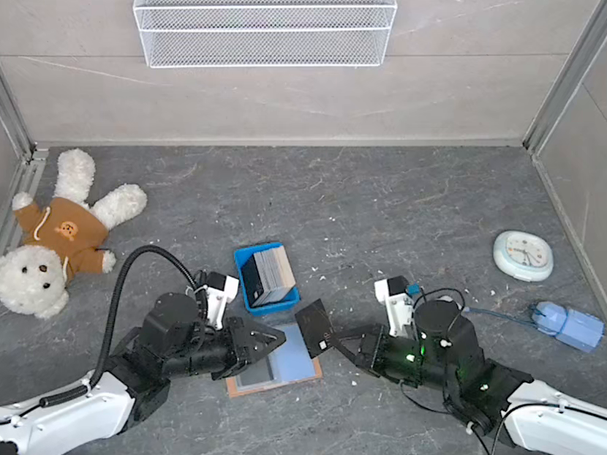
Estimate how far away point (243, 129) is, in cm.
124.5
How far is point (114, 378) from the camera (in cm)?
62.3
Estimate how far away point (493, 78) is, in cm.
114.5
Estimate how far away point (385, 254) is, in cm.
105.8
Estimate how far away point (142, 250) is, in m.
0.74
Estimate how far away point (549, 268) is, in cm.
100.0
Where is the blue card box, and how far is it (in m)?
(265, 270), 0.964 m
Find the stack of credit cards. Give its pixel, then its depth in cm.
(268, 275), 95.4 cm
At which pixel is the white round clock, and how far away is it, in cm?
(521, 256), 101.1 cm
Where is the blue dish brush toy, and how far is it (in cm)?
(562, 323), 90.2 cm
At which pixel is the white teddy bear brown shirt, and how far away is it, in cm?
(66, 235), 97.8 cm
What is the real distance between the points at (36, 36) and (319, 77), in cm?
58.0
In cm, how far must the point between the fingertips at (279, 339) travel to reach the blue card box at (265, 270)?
18.1
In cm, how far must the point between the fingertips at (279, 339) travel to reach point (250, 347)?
7.4
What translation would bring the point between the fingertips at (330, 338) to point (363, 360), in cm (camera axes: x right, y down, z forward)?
3.1, 0.3, -9.6
